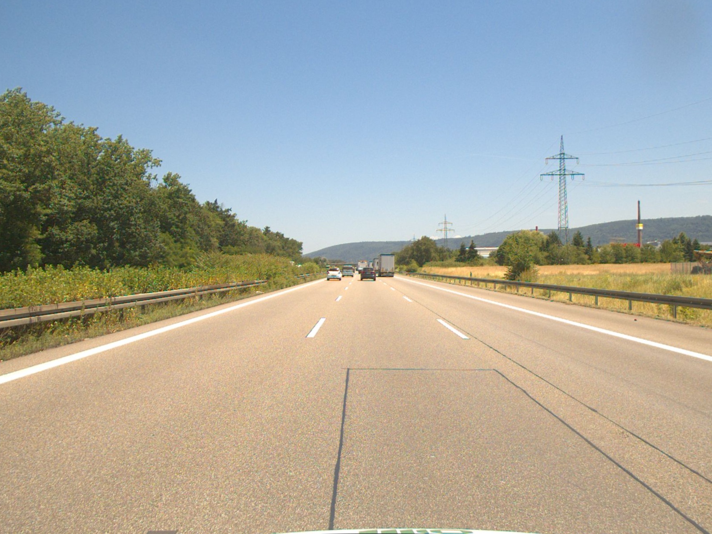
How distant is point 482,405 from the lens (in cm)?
804

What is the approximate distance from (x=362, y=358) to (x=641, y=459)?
6.88 meters

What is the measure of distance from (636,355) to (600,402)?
16.5ft

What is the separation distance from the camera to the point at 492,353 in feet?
42.7

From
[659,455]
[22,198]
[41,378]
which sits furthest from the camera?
[22,198]

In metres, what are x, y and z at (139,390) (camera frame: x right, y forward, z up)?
(-2.68, 9.00, -1.46)

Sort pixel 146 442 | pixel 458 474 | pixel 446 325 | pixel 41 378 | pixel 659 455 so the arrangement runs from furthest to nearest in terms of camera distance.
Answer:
1. pixel 446 325
2. pixel 41 378
3. pixel 146 442
4. pixel 659 455
5. pixel 458 474

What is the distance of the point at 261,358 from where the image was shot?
39.7 ft

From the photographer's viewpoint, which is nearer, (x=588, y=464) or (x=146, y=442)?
(x=588, y=464)

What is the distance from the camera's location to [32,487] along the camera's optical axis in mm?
5075

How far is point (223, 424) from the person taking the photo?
23.2ft

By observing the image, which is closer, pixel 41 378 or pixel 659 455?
pixel 659 455

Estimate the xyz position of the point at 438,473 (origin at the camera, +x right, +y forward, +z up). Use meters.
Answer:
(0.62, 5.38, -1.48)

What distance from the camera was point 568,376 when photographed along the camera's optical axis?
33.6 ft

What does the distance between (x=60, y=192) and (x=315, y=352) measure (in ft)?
191

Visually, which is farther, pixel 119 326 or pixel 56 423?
pixel 119 326

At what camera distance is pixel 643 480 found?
5.23m

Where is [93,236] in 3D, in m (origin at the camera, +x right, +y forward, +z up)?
(-29.07, 80.41, 3.25)

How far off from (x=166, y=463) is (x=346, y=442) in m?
1.56

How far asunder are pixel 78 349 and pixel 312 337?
4908 millimetres

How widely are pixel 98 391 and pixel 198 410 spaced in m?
1.81

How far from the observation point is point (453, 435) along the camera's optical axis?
21.8 ft

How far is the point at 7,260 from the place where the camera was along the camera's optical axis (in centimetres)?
6291
